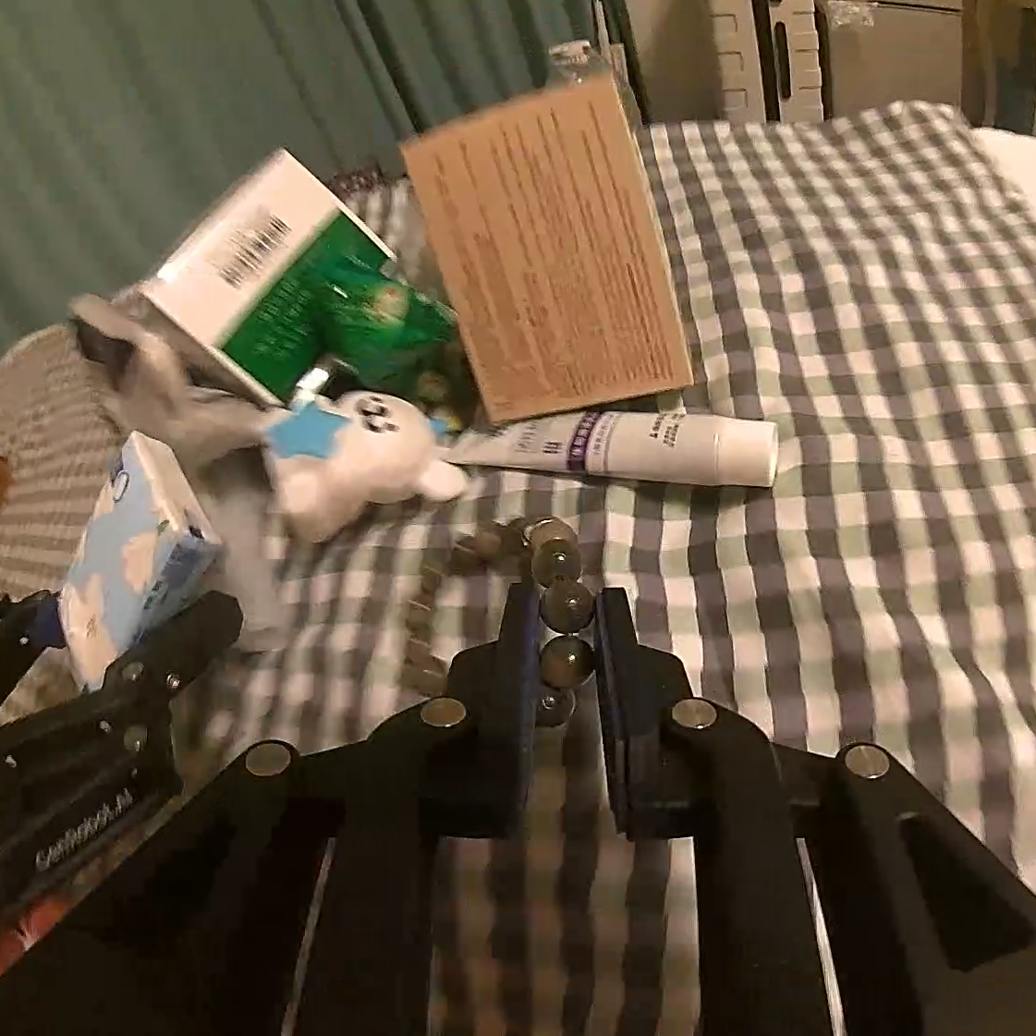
If the white tube located at (x=696, y=449) had to be moved to sit on the centre marker, should it go right or left? Return JSON.
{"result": "left"}
Numbering them 1 and 2 from the left in this photo, which gets number 1, the blue tissue pack located at (x=147, y=550) or the white tube located at (x=696, y=449)? Return JSON.
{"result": "the blue tissue pack"}
Suppose something hits the plush toy located at (x=358, y=449) on the side next to the blue tissue pack located at (x=147, y=550). Does the plush toy located at (x=358, y=449) move right or left in the image? Return JSON.
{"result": "right"}
To push the plush toy located at (x=358, y=449) aside, should the gripper travel along the right or left part of the frame? Return JSON.
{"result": "left"}
